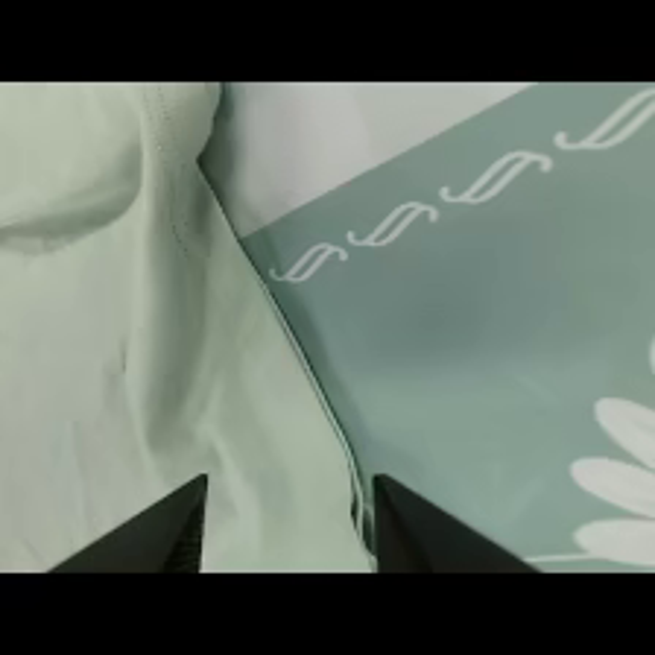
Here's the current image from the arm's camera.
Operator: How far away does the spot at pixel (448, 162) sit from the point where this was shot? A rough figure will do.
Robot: It's roughly 21cm from the lens.
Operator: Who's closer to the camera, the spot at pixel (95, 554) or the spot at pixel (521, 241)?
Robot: The spot at pixel (95, 554) is nearer the lens.
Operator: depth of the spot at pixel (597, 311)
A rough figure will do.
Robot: 19cm, roughly.
